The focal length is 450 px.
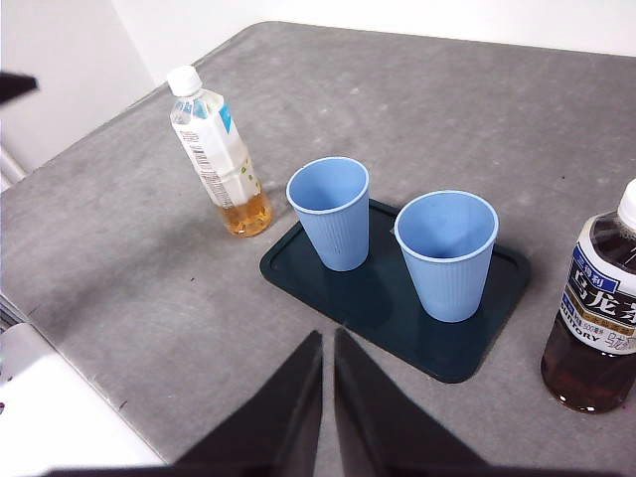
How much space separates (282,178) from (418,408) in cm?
57.5

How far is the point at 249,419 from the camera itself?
78mm

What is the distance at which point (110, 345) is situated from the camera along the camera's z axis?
50.3cm

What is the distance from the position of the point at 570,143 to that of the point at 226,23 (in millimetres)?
901

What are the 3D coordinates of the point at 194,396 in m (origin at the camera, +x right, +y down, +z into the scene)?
(-0.128, 0.156, 0.439)

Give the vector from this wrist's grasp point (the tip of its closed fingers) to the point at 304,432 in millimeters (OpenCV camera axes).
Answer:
(-5, 9, -35)

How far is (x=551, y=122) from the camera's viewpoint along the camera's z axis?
23.39 inches

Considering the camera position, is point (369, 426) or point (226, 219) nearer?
point (369, 426)

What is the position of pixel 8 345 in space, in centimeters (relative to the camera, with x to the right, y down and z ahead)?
(-37.9, 13.0, 53.5)

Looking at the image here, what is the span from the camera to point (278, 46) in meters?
0.939

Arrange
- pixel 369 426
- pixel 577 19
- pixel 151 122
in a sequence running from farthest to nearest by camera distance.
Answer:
pixel 151 122 > pixel 577 19 > pixel 369 426

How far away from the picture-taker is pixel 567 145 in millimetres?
559

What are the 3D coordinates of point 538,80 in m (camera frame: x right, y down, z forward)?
(0.311, -0.229, 0.660)

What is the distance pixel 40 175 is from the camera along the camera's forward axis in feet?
2.600

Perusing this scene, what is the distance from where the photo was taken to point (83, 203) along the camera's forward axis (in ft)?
2.312

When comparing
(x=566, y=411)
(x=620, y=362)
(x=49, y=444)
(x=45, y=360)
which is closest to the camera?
(x=620, y=362)

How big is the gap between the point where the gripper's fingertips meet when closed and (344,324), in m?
0.333

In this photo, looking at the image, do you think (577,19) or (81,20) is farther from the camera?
(81,20)

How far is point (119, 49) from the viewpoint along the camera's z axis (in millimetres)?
1354

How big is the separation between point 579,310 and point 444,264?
10.0cm

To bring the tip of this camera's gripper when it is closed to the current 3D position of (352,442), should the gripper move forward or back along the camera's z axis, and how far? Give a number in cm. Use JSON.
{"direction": "back", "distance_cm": 3.0}

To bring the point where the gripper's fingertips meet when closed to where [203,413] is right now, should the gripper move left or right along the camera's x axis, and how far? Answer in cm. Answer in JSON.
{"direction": "left", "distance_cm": 11.7}

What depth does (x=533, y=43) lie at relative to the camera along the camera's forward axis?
0.726 m

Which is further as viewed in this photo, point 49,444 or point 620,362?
point 49,444

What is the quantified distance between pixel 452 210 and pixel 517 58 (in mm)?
442

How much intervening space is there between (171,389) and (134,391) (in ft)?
0.133

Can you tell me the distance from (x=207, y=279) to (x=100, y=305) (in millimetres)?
135
